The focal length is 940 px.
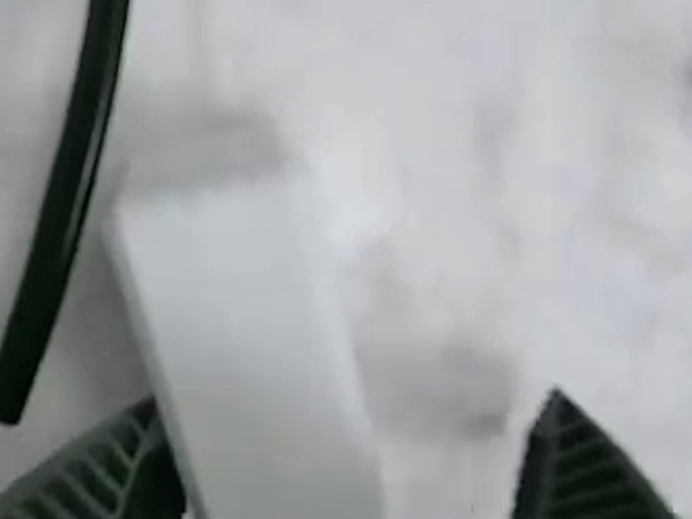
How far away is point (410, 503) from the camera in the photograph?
0.138m

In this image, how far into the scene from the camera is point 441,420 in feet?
0.439

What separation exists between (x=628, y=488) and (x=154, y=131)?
69mm

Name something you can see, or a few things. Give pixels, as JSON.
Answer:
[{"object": "white block", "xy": [242, 351]}]

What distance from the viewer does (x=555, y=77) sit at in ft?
0.387

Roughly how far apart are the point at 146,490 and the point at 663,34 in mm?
82

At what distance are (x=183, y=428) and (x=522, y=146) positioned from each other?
5.5 cm

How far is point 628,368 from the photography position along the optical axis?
133 millimetres

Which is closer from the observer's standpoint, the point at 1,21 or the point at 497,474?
the point at 1,21

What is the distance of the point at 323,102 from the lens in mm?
117

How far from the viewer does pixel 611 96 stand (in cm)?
11.9

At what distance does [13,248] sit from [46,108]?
0.77 inches

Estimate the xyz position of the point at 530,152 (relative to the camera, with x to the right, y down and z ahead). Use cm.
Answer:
(2.3, -1.3, 12.1)

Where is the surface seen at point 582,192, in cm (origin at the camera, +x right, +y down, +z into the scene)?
(3.0, -0.9, 12.3)

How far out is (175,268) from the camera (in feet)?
0.349

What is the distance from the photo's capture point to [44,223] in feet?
0.378
